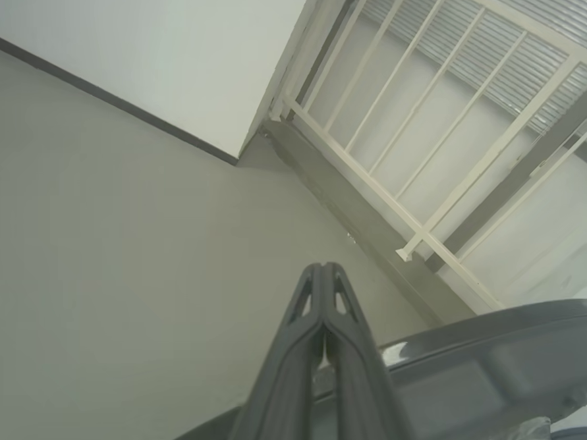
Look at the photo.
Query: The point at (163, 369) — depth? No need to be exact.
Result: about 68 centimetres
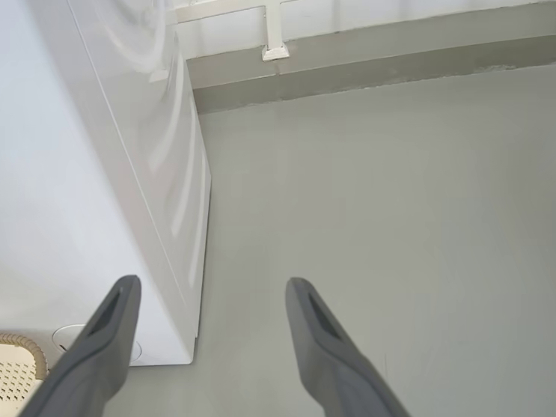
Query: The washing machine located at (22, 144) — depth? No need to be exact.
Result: about 22 centimetres
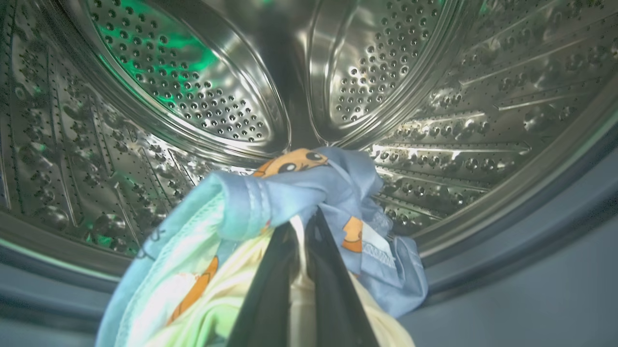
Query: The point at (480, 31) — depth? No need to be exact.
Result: about 26 centimetres
